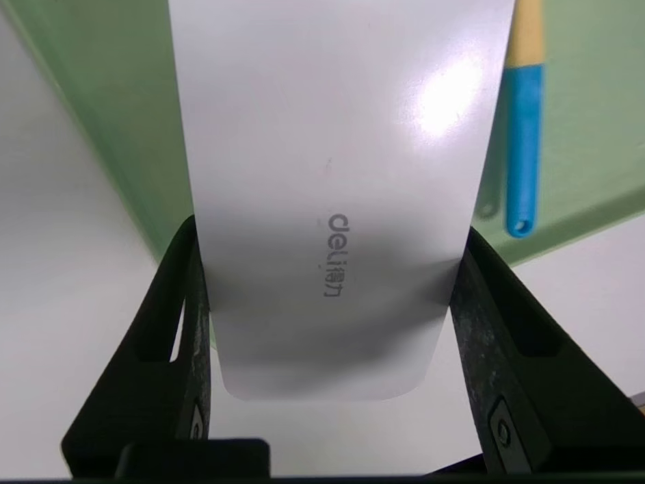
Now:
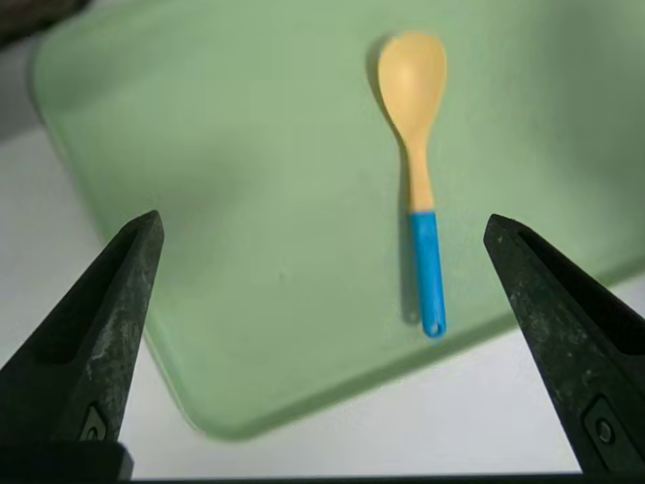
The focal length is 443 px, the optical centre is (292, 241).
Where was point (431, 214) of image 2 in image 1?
[537, 73]
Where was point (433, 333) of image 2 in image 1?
[516, 231]
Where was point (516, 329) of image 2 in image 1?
[613, 224]
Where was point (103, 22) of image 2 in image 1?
out of view
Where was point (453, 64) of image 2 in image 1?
out of view
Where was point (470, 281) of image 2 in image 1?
[567, 164]
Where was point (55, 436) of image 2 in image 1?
on the gripper
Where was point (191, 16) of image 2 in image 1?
out of view
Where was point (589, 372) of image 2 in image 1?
on the gripper
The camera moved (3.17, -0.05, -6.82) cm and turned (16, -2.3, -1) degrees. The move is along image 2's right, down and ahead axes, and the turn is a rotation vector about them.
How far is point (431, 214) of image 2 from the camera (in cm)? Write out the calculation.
In image 1: (537, 73)
Lens distortion: small
Without the rotation = (537, 73) rotated by (-16, 2.3, 1) degrees = (546, 206)
Disparity in x = 546 - 431 = 115 px
Pixels from centre = 546 - 292 = 254 px
Depth = (focal length · move right - pixels from centre · move ahead) / disparity = (443 · 3.17 - 254 · (-6.82)) / 115 = (1404.31 - (-1732.28)) / 115 = 3136.59 / 115 = 27.3 cm
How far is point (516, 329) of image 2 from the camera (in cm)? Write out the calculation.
In image 1: (613, 224)
Lens distortion: small
Without the rotation = (613, 224) rotated by (-16, 2.3, 1) degrees = (651, 358)
Disparity in x = 651 - 516 = 135 px
Pixels from centre = 651 - 292 = 359 px
Depth = (focal length · move right - pixels from centre · move ahead) / disparity = (443 · 3.17 - 359 · (-6.82)) / 135 = (1404.31 - (-2448.38)) / 135 = 3852.69 / 135 = 28.5 cm
